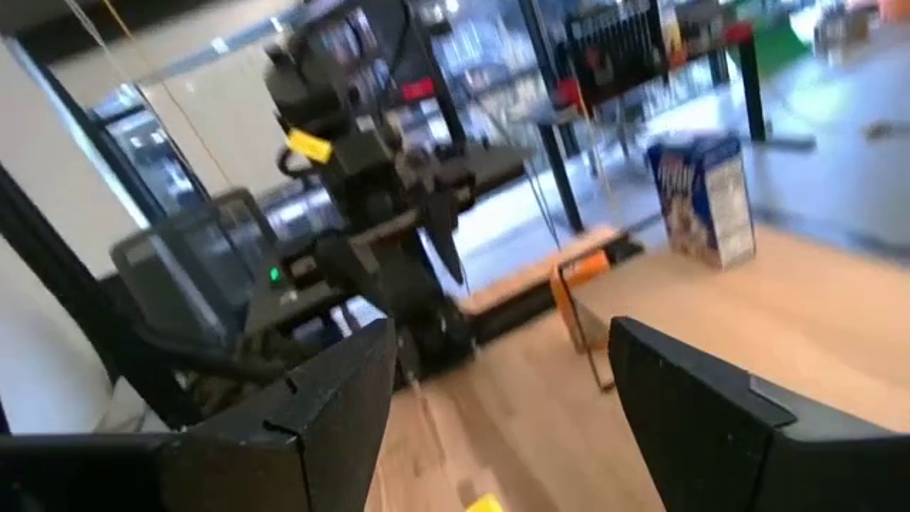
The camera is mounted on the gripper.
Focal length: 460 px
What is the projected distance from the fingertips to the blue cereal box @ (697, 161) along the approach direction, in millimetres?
About 302 millimetres
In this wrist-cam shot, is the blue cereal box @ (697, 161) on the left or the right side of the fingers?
Right
